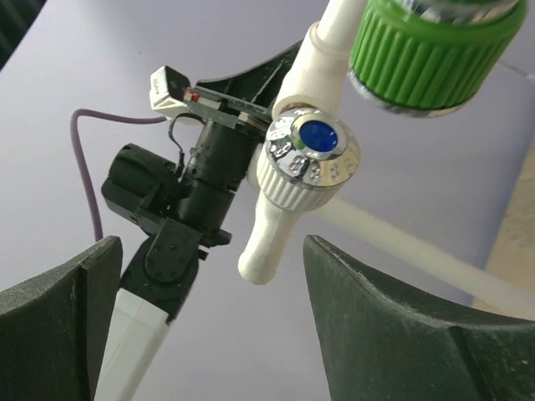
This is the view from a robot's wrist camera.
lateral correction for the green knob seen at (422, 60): 0.06 m to the right.
